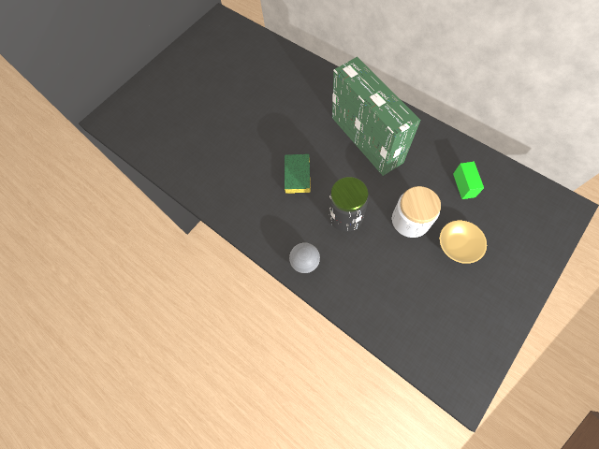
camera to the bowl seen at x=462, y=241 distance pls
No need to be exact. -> 797 mm.
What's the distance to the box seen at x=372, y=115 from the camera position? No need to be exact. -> 756 mm.
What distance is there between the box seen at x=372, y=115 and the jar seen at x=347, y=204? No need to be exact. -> 206 mm.
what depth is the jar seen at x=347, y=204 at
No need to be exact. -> 716 mm.
